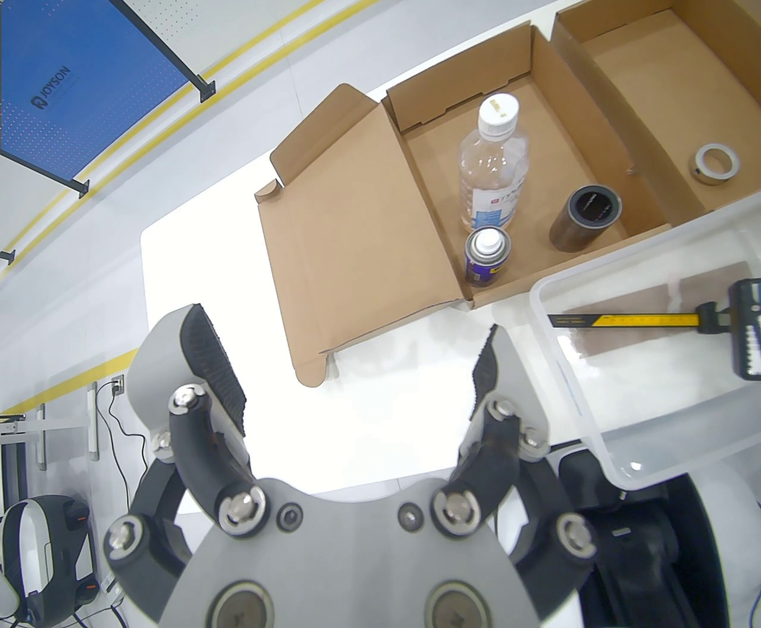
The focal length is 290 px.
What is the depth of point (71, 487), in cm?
175.1
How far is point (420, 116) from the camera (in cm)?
42.0
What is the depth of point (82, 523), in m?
1.57
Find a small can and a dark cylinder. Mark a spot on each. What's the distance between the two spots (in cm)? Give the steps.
Small can: pixel (487, 247), depth ≈ 27.9 cm
Dark cylinder: pixel (593, 208), depth ≈ 29.6 cm
Offset in the image plane ≈ 13.6 cm
Depth offset = 29.6 − 27.9 = 1.7 cm
Straight-line distance = √(offset in the image plane² + depth offset²) = √(13.6² + 1.7²) = 13.7 cm
